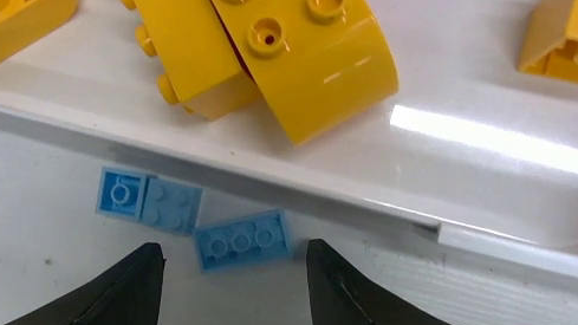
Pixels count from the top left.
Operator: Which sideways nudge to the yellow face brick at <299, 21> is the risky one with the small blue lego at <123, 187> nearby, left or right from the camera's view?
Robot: Left.
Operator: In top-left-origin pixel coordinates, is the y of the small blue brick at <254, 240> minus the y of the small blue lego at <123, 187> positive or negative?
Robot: Positive.
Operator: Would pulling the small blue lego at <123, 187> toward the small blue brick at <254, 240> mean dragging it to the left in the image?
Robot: No.
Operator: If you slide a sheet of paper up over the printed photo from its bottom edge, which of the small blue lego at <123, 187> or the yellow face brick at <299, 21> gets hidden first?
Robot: The small blue lego.
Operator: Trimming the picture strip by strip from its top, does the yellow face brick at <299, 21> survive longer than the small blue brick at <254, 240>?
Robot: No.
